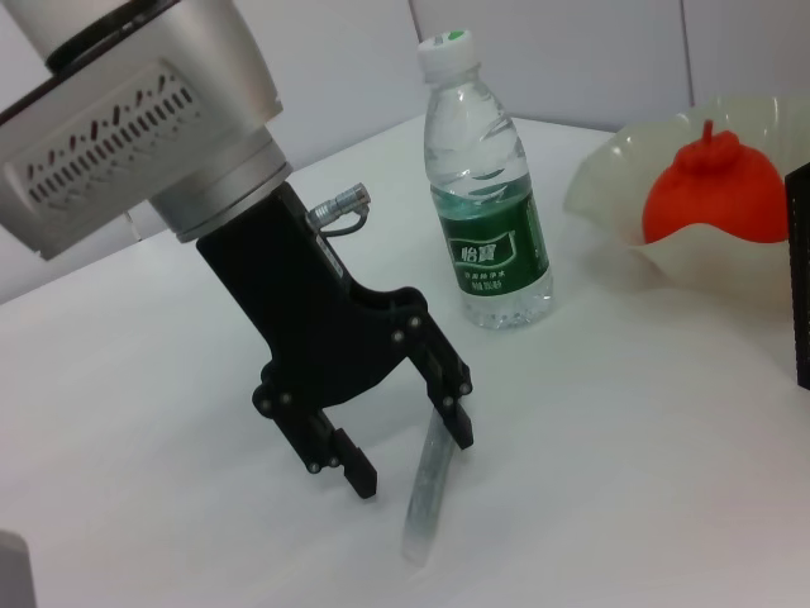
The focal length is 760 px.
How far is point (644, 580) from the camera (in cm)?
30.3
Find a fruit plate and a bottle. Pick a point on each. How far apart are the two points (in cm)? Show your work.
Fruit plate: pixel (701, 259), depth ≈ 42.4 cm
Bottle: pixel (476, 167), depth ≈ 43.3 cm
Difference across the image ≈ 13.4 cm
Depth difference = 43.3 - 42.4 = 0.9 cm
Straight-line distance = √(difference across the image² + depth difference²) = √(13.4² + 0.9²) = 13.4 cm
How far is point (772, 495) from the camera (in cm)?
32.0
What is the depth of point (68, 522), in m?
0.443
